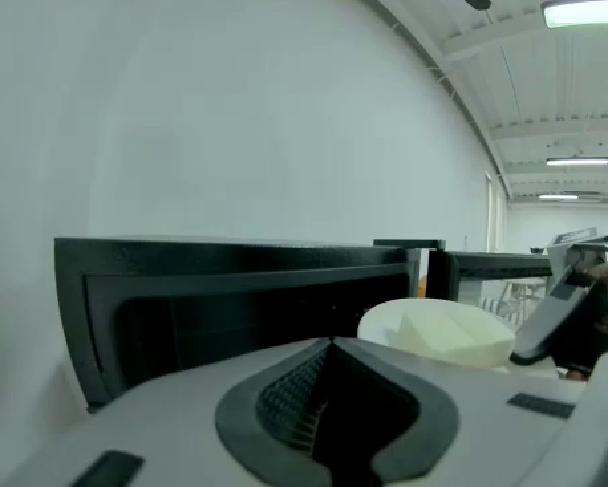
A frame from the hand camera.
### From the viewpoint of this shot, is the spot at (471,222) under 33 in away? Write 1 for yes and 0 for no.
0

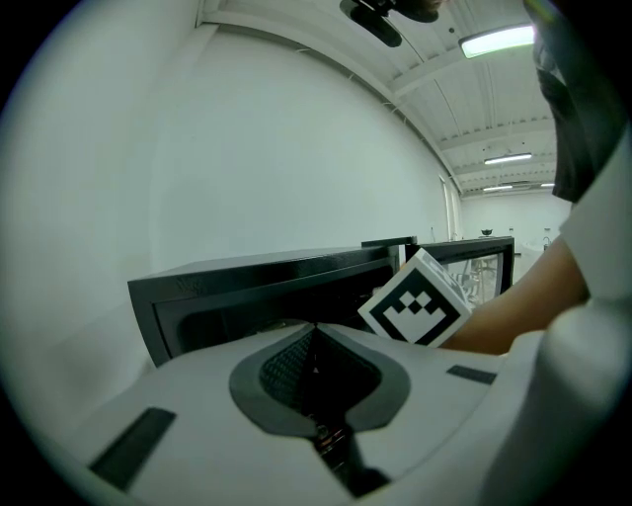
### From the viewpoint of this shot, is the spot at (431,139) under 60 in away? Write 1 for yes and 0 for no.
0

